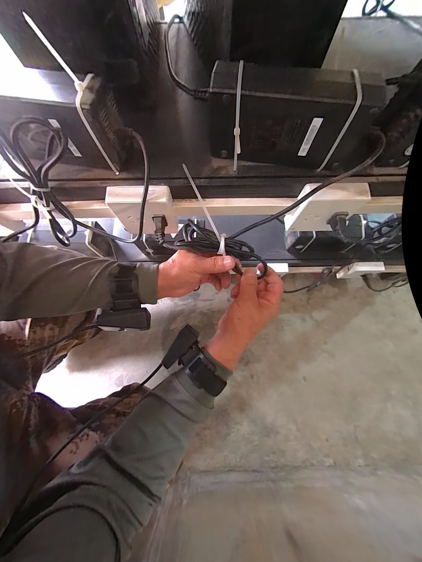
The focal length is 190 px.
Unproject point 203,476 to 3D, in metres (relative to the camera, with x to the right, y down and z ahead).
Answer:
(-0.022, 0.546, 0.526)

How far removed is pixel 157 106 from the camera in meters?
0.29

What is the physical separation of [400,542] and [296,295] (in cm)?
55.6

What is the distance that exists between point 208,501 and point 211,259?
0.58 metres

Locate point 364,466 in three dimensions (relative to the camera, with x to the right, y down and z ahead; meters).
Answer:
(0.440, 0.532, 0.541)

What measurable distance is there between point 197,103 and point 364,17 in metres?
0.41

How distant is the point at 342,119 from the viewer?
20.3cm

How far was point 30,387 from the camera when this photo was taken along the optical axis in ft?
1.25

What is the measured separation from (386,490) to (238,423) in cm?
38.2

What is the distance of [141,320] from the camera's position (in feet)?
0.92

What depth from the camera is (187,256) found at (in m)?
0.29

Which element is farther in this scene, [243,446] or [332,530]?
[243,446]

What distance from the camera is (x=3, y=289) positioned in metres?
0.22

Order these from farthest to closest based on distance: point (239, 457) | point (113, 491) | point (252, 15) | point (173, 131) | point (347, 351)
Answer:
point (347, 351), point (239, 457), point (173, 131), point (252, 15), point (113, 491)

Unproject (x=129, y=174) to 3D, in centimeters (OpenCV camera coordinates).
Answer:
(-11.4, -15.0, 26.4)

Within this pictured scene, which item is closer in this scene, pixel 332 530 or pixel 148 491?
pixel 148 491

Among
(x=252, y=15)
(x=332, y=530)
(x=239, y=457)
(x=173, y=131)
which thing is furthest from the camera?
(x=239, y=457)

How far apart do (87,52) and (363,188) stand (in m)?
0.39

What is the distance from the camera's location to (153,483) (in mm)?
218

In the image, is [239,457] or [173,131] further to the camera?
[239,457]

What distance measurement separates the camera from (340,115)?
200 millimetres

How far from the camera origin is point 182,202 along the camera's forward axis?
0.937 feet

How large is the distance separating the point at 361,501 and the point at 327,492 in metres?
0.07
